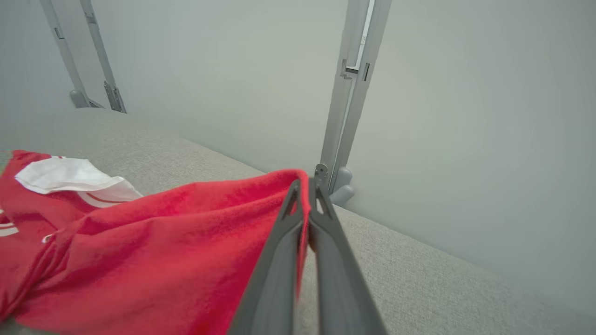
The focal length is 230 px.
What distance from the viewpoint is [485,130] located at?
0.420 metres

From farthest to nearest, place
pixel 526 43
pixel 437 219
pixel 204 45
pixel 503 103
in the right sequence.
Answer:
1. pixel 204 45
2. pixel 437 219
3. pixel 503 103
4. pixel 526 43

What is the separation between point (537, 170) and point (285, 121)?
531 mm

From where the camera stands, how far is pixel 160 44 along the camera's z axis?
672 millimetres

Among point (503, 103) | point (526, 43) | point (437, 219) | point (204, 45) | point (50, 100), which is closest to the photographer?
point (526, 43)

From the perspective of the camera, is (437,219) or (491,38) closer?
(491,38)

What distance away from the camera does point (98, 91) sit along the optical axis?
0.938m

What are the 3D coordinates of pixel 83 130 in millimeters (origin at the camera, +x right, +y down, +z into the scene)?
(-384, -65, 403)

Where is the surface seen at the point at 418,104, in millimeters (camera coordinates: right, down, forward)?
(243, -123, 454)

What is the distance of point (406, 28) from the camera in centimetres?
40.6

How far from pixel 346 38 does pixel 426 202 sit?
41.0 centimetres

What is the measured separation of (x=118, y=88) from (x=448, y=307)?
1.155 meters

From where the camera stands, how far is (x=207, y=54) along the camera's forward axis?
616 mm

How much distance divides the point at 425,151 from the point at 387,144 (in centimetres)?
7.9

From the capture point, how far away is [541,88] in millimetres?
355

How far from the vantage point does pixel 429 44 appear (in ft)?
1.315

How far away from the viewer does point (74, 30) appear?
0.811 m

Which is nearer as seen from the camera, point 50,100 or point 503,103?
point 503,103

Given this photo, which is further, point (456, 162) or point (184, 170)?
point (456, 162)

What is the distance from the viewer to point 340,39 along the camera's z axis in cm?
46.1

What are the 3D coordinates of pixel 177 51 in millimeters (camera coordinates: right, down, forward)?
(-343, -334, 657)

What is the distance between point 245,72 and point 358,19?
0.298m

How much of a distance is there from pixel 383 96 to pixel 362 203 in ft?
0.955
